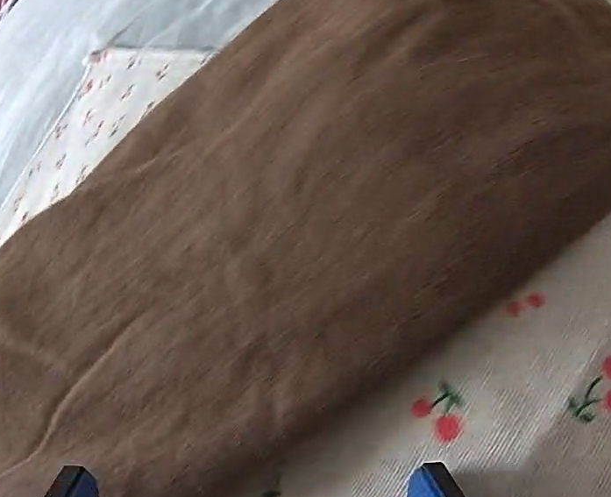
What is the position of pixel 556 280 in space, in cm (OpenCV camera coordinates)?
(5.9, 0.6, 11.7)

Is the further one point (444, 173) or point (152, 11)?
point (152, 11)

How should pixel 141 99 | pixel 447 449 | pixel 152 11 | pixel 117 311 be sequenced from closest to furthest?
pixel 447 449 → pixel 117 311 → pixel 141 99 → pixel 152 11

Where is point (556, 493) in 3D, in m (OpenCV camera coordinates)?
(0.054, 0.049, 0.096)

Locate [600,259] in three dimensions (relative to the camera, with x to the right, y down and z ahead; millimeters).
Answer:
(70, 0, 115)

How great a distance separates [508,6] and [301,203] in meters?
0.09

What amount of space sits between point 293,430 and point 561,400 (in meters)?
0.06

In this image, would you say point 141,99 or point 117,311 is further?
point 141,99

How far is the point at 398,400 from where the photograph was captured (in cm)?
12.3

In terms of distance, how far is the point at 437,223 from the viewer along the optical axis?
0.404 ft

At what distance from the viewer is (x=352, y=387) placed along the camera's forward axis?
12.2 cm

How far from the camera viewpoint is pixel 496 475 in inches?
4.07

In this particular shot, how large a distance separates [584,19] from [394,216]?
86 millimetres

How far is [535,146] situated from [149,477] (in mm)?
131

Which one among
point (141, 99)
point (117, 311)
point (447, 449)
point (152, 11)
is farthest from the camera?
point (152, 11)

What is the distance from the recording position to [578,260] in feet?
0.39

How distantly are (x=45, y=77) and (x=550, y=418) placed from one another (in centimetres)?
50.5

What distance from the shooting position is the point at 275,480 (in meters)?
0.13

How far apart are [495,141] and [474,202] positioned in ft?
0.06

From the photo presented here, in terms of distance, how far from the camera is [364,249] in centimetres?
13.0

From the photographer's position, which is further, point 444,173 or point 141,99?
point 141,99

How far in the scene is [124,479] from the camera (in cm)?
13.6

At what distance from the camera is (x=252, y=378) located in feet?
0.43
